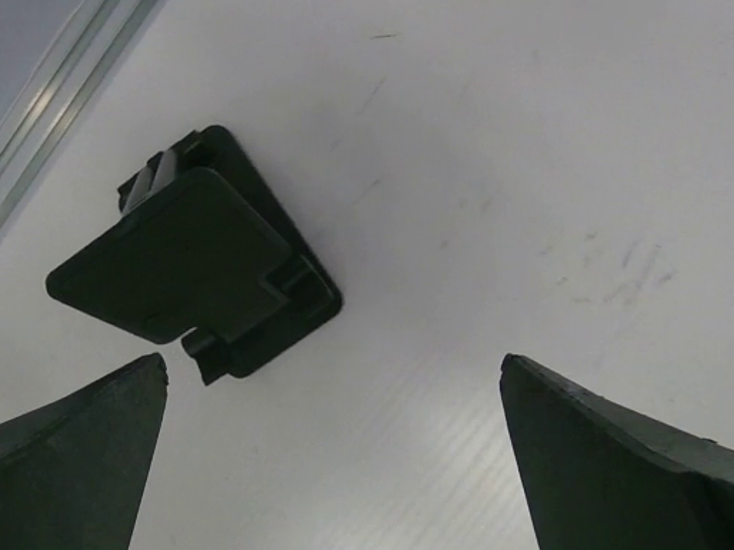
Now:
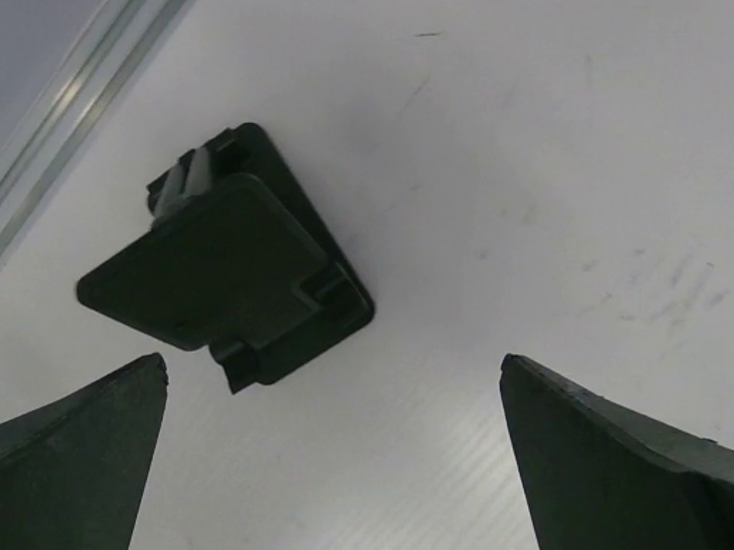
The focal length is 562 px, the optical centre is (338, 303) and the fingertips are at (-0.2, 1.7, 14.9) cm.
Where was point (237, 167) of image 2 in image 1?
[205, 168]
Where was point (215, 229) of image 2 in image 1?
[179, 222]
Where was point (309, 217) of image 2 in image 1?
[276, 216]
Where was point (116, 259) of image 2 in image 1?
[83, 253]
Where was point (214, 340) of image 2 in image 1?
[187, 334]
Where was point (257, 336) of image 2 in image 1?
[228, 329]
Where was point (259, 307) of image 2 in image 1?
[227, 300]
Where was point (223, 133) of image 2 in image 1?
[190, 135]
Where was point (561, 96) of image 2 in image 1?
[513, 90]
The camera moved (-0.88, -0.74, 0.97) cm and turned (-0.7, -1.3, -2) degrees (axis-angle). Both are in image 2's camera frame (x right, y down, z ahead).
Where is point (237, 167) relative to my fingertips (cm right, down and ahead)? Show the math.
In image 1: (205, 168)
Lens distortion: small
Corrected for the turn = (205, 168) rotated by (0.7, 1.3, 2) degrees = (223, 157)
Parallax in x = 223 - 237 = -14 px
Pixels from centre = 223 - 338 = -115 px
Depth = (focal length × move right - pixels from centre × move ahead) / parallax = (562 × (-0.88) - (-115) × 0.97) / (-14) = (-494.56 - (-111.55)) / (-14) = -383.01 / (-14) = 27.4 cm
Right of the camera = (x - centre x) × depth / focal length = (237 - 338) × 27.4 / 562 = -4.9 cm
Down from the camera = (y - centre y) × depth / focal length = (167 - 303) × 27.4 / 562 = -6.6 cm
Offset = (right, down, depth) - fingertips = (-4.9, -6.6, 27.4) - (-0.2, 1.7, 14.9) = (-4.7, -8.3, 12.5) cm
Would the fingertips close on that exact spot? no
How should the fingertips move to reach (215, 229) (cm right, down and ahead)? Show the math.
In image 1: (179, 222)
Lens distortion: small
Corrected for the turn = (179, 222) rotated by (0.7, 1.3, 2) degrees = (195, 210)
Parallax in x = 195 - 215 = -20 px
Pixels from centre = 195 - 338 = -143 px
Depth = (focal length × move right - pixels from centre × move ahead) / parallax = (562 × (-0.88) - (-143) × 0.97) / (-20) = (-494.56 - (-138.71)) / (-20) = -355.85 / (-20) = 17.8 cm
Right of the camera = (x - centre x) × depth / focal length = (215 - 338) × 17.8 / 562 = -3.9 cm
Down from the camera = (y - centre y) × depth / focal length = (229 - 303) × 17.8 / 562 = -2.3 cm
Offset = (right, down, depth) - fingertips = (-3.9, -2.3, 17.8) - (-0.2, 1.7, 14.9) = (-3.7, -4.0, 2.9) cm
Would the fingertips close on that exact spot? no
